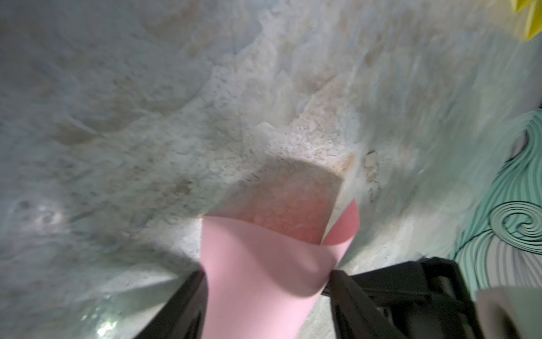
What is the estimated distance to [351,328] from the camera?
73 millimetres

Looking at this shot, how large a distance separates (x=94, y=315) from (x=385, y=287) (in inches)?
6.57

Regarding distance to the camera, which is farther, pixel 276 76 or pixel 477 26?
pixel 477 26

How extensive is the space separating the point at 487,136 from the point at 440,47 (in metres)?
0.276

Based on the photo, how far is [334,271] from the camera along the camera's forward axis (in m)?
0.091

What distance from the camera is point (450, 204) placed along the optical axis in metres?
0.339

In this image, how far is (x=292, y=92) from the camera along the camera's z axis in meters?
0.088

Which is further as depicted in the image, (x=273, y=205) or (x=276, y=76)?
(x=273, y=205)

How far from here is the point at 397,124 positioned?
14.6 cm

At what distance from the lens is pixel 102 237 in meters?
0.068

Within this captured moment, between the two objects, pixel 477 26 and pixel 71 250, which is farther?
pixel 477 26

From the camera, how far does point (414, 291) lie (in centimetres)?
13.1

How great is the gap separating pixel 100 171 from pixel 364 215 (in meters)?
0.182

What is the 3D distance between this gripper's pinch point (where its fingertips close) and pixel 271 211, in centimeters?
3.2

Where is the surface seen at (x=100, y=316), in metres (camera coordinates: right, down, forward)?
(-0.069, 0.055, 0.078)

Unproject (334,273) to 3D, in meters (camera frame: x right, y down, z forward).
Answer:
(0.032, 0.045, 0.090)

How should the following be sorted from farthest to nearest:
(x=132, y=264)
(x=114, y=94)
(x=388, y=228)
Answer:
(x=388, y=228)
(x=132, y=264)
(x=114, y=94)

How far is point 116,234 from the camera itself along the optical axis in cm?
7.0

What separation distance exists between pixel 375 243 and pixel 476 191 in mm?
421

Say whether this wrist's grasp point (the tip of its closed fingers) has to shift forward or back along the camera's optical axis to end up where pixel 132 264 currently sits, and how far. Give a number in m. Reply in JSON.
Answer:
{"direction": "back", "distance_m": 0.018}

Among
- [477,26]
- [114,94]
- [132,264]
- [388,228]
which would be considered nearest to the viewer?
[114,94]

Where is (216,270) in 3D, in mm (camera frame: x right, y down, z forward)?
(-25, 46, 95)

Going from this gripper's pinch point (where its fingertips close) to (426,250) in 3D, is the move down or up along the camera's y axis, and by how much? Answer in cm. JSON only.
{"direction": "down", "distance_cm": 9.2}

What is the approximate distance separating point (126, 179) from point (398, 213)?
0.824ft

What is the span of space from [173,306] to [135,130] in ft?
0.202

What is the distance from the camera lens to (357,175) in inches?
5.55

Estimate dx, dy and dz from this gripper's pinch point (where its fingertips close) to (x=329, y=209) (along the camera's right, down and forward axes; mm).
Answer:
(45, -25, 43)
